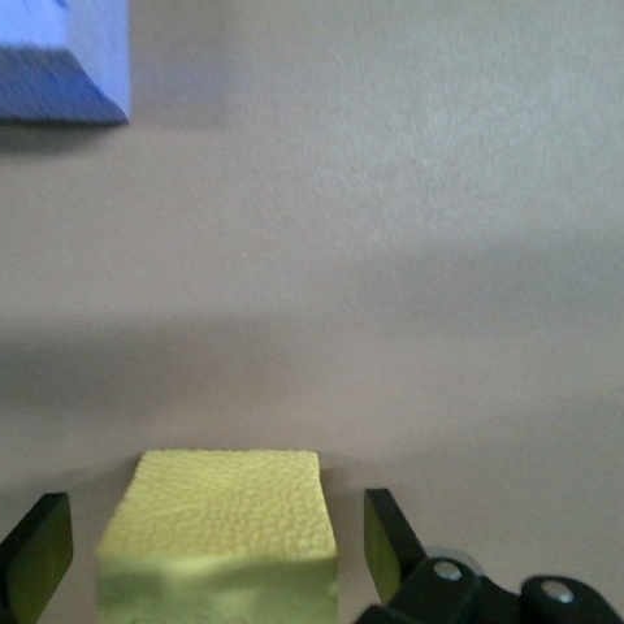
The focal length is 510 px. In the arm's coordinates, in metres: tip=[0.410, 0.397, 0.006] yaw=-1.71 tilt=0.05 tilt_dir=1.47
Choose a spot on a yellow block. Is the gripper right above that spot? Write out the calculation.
Yellow block: at (220, 533)
Spot straight below the gripper: (219, 497)
Error right in the picture ~ 0.005 m
Error up in the picture ~ 0.011 m, after correcting for the viewing angle (in raw pixels, the point is below the landing spot)
Picture right, in the arm's axes = (cos(yaw), sin(yaw)) = (cos(-1.71), sin(-1.71)) = (-0.139, -0.990)
Picture up, in the arm's axes = (-sin(yaw), cos(yaw)) = (0.990, -0.139)
Move = error right * picture right + error up * picture up = 0.005 * (-0.139, -0.990) + 0.011 * (0.990, -0.139) = (0.010, -0.006) m
Goal = tip + move = (0.410, 0.397) + (0.010, -0.006) = (0.420, 0.391) m
Distance to move = sqrt(0.010**2 + (-0.006)**2) = 0.012 m
Lined up (within 0.02 m)? 0.012 < 0.02, so yes
